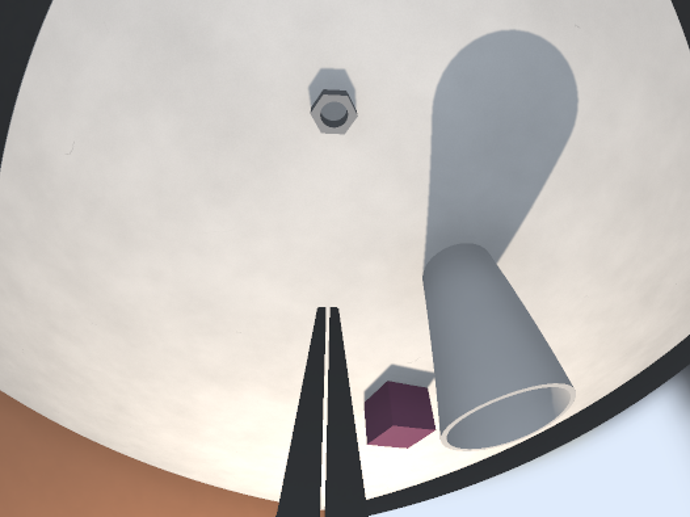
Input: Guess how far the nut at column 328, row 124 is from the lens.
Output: The nut at column 328, row 124 lies at roughly 17.0 centimetres from the camera.
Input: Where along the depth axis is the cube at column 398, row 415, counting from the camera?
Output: Relative to the camera, the cube at column 398, row 415 sits at a depth of 30.5 centimetres.
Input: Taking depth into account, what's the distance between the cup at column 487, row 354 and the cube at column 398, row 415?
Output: The vector from the cup at column 487, row 354 to the cube at column 398, row 415 has a length of 17.3 centimetres.
